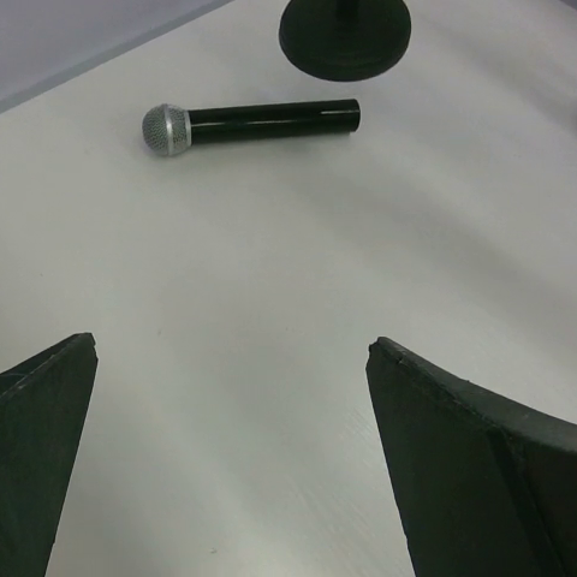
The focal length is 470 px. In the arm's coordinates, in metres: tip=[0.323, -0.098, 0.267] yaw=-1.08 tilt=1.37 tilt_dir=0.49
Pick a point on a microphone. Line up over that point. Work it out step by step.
Microphone: pixel (172, 129)
Where the gripper would land: (222, 464)
Error right in the picture ~ -0.054 m
Error up in the picture ~ 0.303 m
Picture right, in the arm's axes = (cos(yaw), sin(yaw)) = (cos(-1.08), sin(-1.08)) = (0.471, -0.882)
Picture up, in the arm's axes = (-sin(yaw), cos(yaw)) = (0.882, 0.471)
Move = error right * picture right + error up * picture up = -0.054 * (0.471, -0.882) + 0.303 * (0.882, 0.471) = (0.242, 0.190) m
Target = tip + move = (0.323, -0.098) + (0.242, 0.190) = (0.565, 0.092) m
Distance to move = sqrt(0.242**2 + 0.190**2) = 0.308 m
Lined up to begin with (within 0.02 m)? 0.308 >= 0.02, so no
